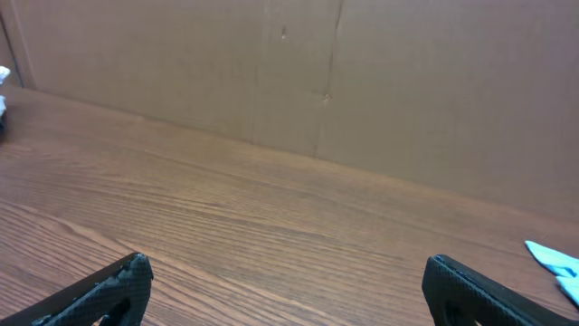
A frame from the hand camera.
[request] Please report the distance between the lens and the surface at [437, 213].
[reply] Approximately 19.9 in.
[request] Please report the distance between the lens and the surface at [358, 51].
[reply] Approximately 21.3 in.
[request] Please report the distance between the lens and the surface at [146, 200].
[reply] Approximately 16.8 in.
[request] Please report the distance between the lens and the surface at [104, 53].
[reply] Approximately 27.7 in.
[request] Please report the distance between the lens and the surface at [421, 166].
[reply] Approximately 23.2 in.
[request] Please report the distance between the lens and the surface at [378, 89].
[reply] Approximately 21.9 in.
